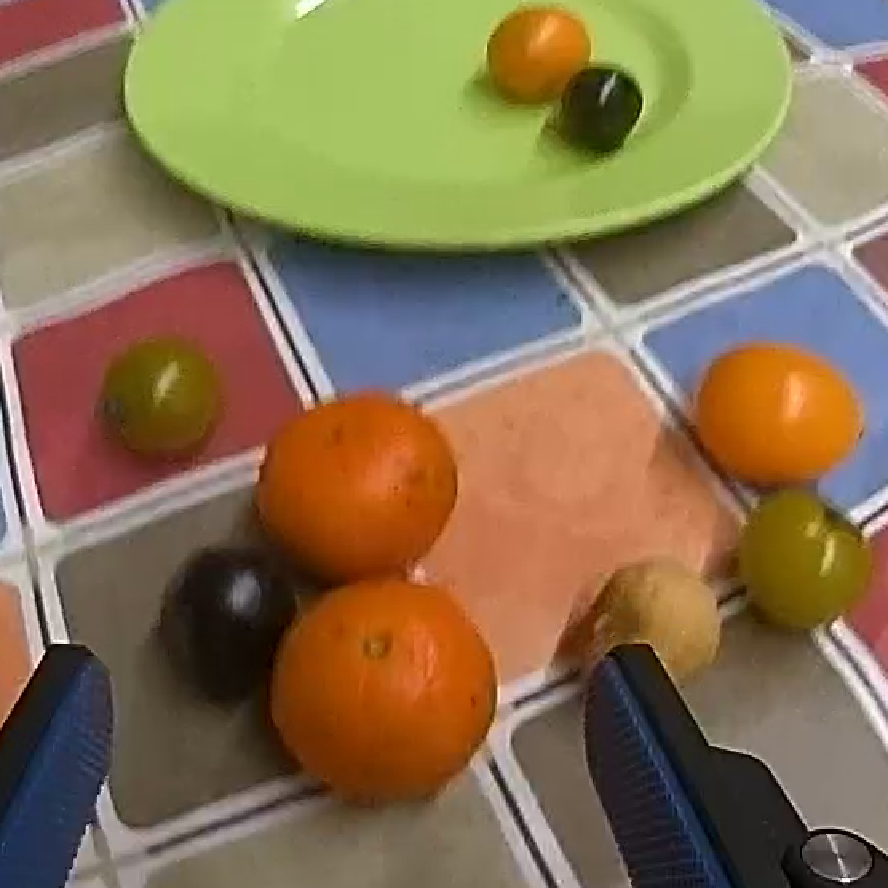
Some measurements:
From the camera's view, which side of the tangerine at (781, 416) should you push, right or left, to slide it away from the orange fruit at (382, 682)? Left
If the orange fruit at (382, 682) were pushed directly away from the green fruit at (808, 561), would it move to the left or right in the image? Left
